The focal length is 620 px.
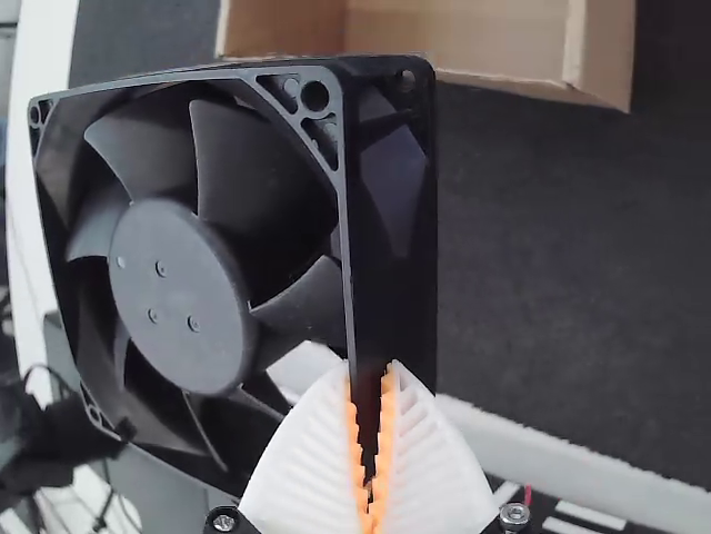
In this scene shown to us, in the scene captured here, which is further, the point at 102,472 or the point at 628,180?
the point at 102,472

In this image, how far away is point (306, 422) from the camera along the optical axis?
0.126 m

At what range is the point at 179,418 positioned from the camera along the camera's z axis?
208 millimetres

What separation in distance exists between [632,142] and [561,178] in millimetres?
41

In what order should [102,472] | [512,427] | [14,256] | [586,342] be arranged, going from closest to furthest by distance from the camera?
[586,342]
[512,427]
[102,472]
[14,256]

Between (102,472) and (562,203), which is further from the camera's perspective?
(102,472)

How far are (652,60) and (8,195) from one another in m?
0.813

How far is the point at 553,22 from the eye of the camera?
0.254 metres

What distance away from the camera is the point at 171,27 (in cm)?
42.3

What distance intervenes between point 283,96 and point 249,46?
17.0 cm

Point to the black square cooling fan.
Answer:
[223, 255]

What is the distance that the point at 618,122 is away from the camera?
25.0 cm

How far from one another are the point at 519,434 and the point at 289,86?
24.5cm

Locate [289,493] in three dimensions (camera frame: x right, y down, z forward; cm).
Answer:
(-1.4, 4.1, 11.0)

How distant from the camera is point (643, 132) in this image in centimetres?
24.3

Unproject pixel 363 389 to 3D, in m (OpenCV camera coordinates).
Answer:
(0.000, 0.024, 0.135)

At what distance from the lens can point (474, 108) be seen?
0.960ft

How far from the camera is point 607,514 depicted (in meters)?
0.282
